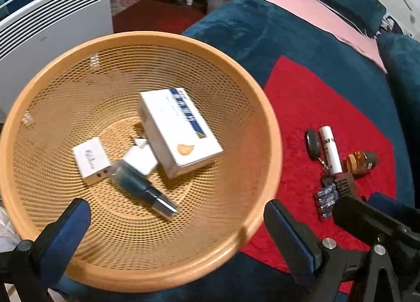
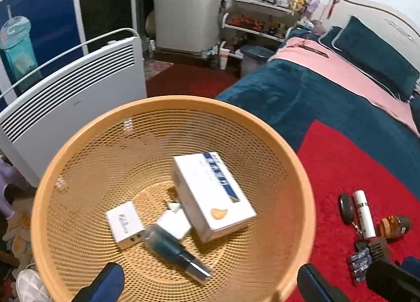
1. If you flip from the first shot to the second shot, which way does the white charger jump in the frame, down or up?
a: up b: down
b
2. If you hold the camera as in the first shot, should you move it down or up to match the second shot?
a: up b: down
a
